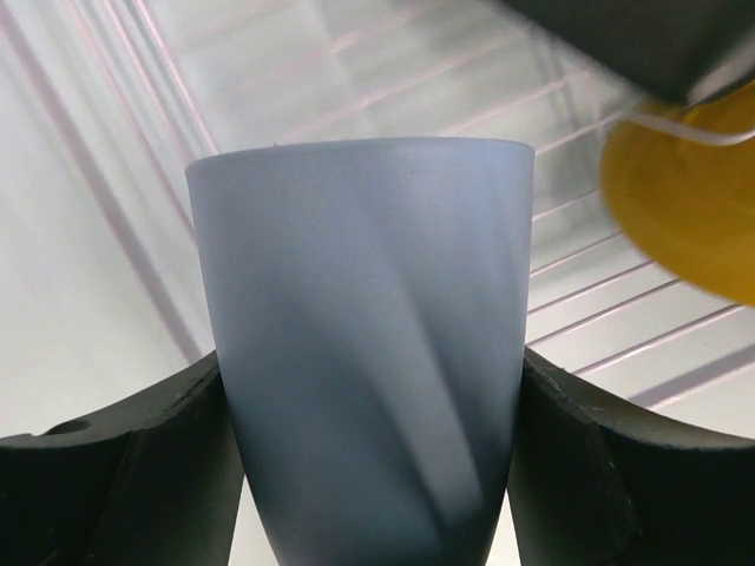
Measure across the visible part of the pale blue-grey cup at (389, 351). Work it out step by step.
Real size ≈ 6.7 cm
Endpoints: (217, 351), (523, 351)
Size in the image = 523 − 217 = 306 px
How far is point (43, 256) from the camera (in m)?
0.26
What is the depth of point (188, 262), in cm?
26.2
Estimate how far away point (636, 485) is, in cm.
6.1
